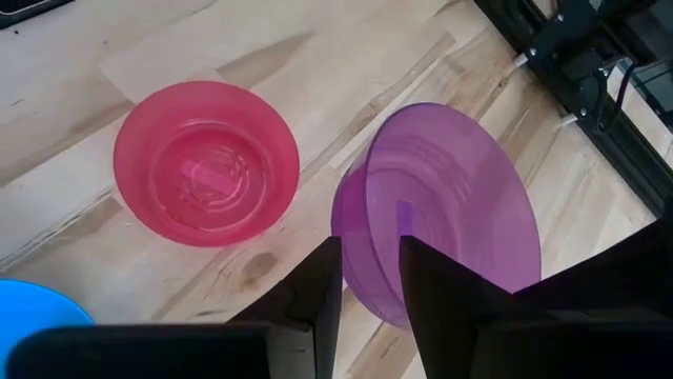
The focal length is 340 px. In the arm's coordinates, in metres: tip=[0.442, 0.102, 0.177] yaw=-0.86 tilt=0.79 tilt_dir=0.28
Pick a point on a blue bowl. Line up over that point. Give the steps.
Blue bowl: at (36, 310)
Spot straight below the gripper: (268, 287)
Offset right in the picture ≈ -0.131 m
Offset up in the picture ≈ -0.018 m
Picture right, in the arm's axes = (cos(yaw), sin(yaw)) = (cos(-0.86), sin(-0.86)) = (0.652, -0.758)
Picture up, in the arm's axes = (-sin(yaw), cos(yaw)) = (0.758, 0.652)
Move = offset right × picture right + offset up × picture up = -0.131 × (0.652, -0.758) + (-0.018) × (0.758, 0.652) = (-0.099, 0.088) m
Target = tip + move = (0.442, 0.102) + (-0.099, 0.088) = (0.343, 0.190) m
Length of the move = √((-0.099)² + 0.088²) = 0.132 m
Lined up to begin with (within 0.02 m)? 0.132 ≥ 0.02, so no
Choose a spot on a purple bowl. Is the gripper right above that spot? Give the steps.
Purple bowl: at (431, 185)
Spot straight below the gripper: (268, 287)
Offset right in the picture ≈ 0.070 m
Offset up in the picture ≈ 0.052 m
Picture right, in the arm's axes = (cos(yaw), sin(yaw)) = (cos(-0.86), sin(-0.86)) = (0.652, -0.758)
Picture up, in the arm's axes = (-sin(yaw), cos(yaw)) = (0.758, 0.652)
Move = offset right × picture right + offset up × picture up = 0.070 × (0.652, -0.758) + 0.052 × (0.758, 0.652) = (0.085, -0.019) m
Target = tip + move = (0.442, 0.102) + (0.085, -0.019) = (0.527, 0.083) m
Length of the move = √(0.085² + (-0.019)²) = 0.087 m
Lined up (within 0.02 m)? 0.087 ≥ 0.02, so no
